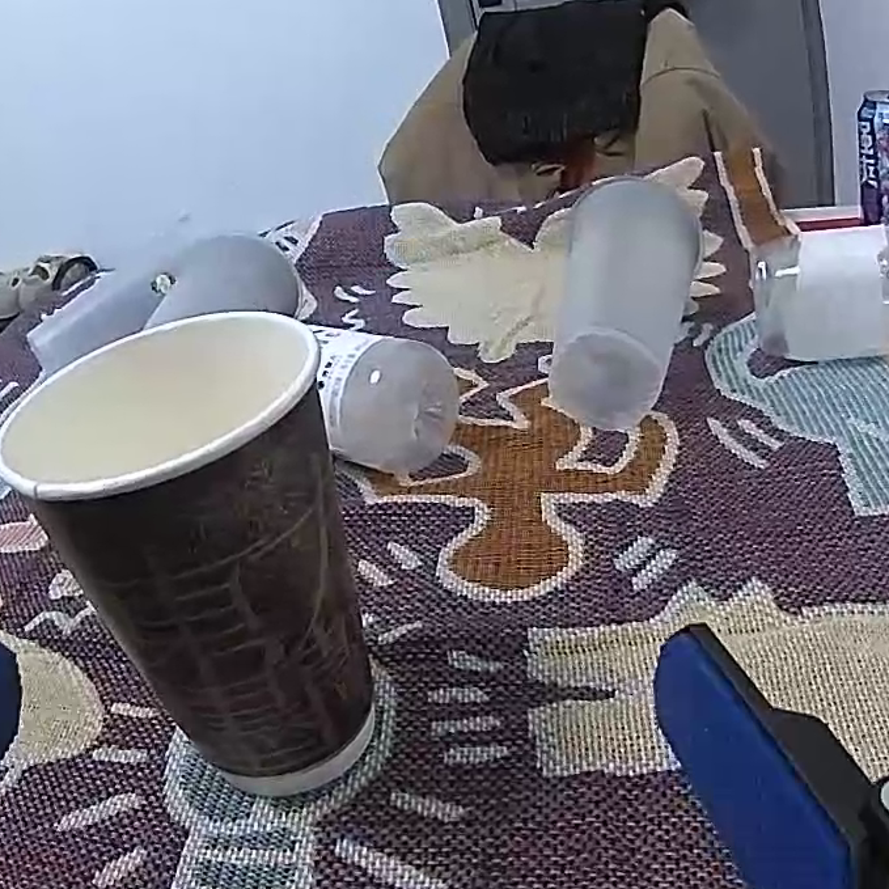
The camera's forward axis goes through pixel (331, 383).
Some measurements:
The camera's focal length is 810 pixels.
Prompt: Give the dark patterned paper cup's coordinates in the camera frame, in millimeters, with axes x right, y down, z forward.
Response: [-34, 17, 166]

